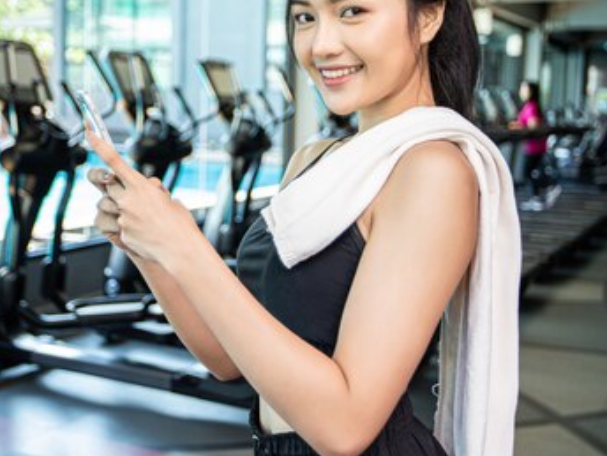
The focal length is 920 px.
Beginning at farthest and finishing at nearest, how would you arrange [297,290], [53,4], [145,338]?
1. [53,4]
2. [145,338]
3. [297,290]

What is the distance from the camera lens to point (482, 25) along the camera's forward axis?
11733 mm

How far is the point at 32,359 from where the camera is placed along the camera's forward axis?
14.3 ft

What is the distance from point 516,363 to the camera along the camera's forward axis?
3.71 feet

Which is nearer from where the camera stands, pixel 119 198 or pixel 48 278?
pixel 119 198

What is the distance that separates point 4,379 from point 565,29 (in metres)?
14.4

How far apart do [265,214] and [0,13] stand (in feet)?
17.1

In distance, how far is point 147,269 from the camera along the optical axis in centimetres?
107

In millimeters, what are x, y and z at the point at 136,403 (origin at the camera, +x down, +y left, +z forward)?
(812, 772, 4252)

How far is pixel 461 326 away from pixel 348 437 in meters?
0.26

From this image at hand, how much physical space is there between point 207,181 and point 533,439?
5525 millimetres

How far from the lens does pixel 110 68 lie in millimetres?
5061

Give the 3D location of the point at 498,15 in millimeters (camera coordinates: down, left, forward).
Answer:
(-3332, -3050, 14459)

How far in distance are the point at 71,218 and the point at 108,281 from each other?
1070 millimetres

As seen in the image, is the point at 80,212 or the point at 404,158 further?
the point at 80,212

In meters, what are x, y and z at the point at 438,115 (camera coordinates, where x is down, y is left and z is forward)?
(-0.12, -0.15, 1.01)

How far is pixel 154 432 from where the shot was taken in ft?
12.8

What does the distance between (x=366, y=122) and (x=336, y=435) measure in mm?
413

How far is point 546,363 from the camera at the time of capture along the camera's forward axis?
17.0 feet

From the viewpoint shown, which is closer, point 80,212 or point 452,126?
point 452,126

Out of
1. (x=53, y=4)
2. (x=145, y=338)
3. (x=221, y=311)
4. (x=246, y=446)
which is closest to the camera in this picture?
(x=221, y=311)

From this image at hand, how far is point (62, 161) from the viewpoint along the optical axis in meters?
4.48

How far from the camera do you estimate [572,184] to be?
12820 mm
